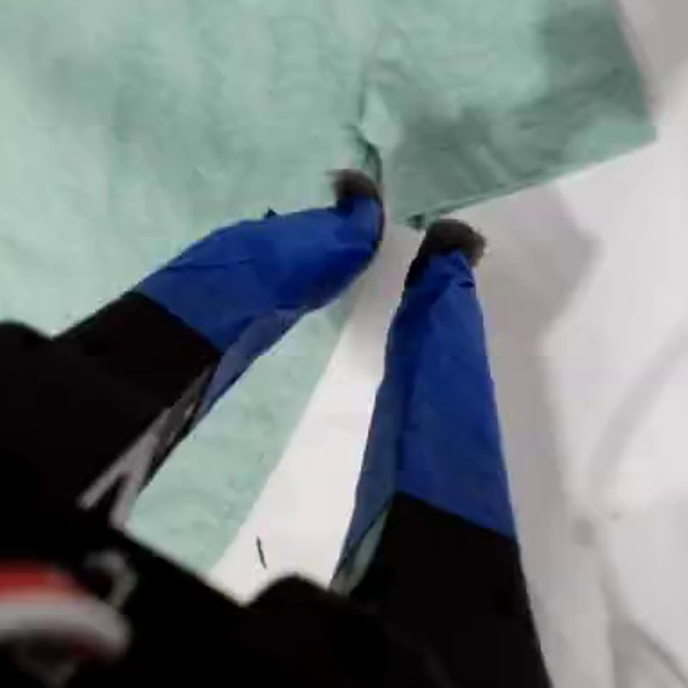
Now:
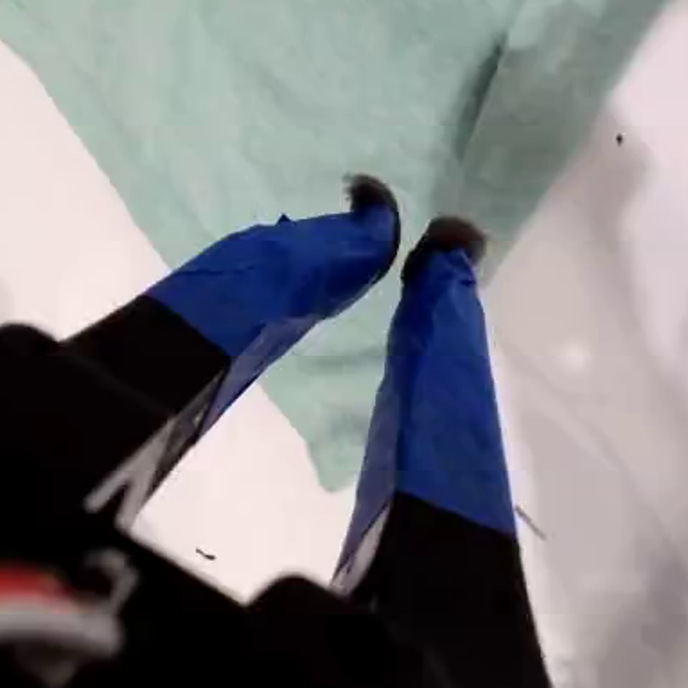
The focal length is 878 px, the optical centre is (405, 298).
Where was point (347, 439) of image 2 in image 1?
hidden
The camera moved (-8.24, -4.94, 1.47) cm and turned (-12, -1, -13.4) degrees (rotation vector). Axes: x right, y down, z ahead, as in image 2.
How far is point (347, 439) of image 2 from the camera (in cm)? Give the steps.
In image 1: hidden, so can't triangulate
Depth ≈ 35.0 cm
